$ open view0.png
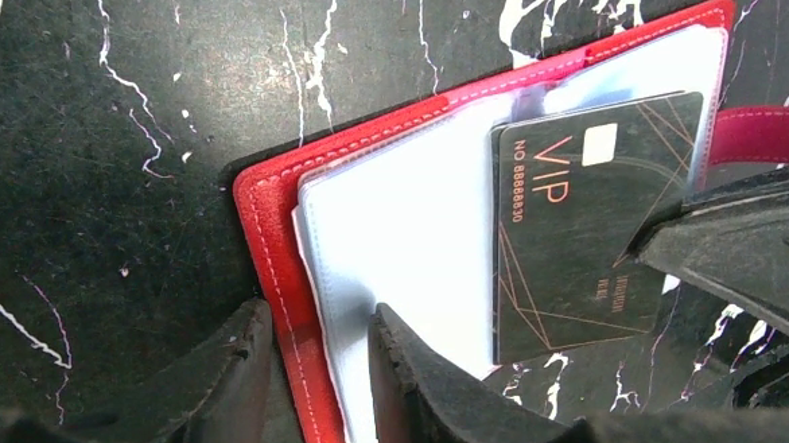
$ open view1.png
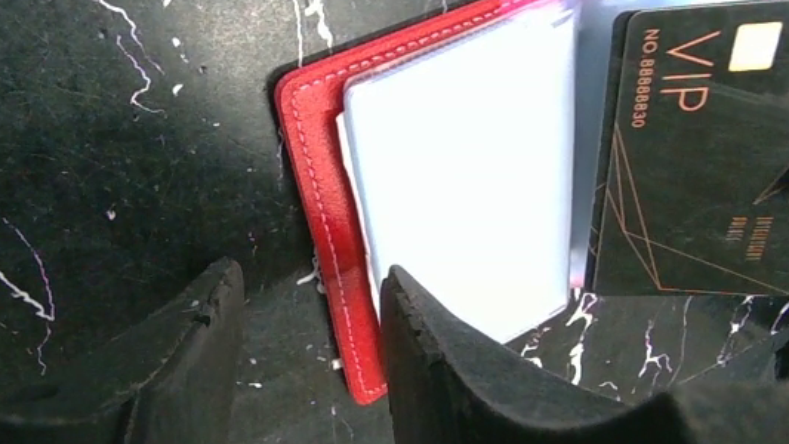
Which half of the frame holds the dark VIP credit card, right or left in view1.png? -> right
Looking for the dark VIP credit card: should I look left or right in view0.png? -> right
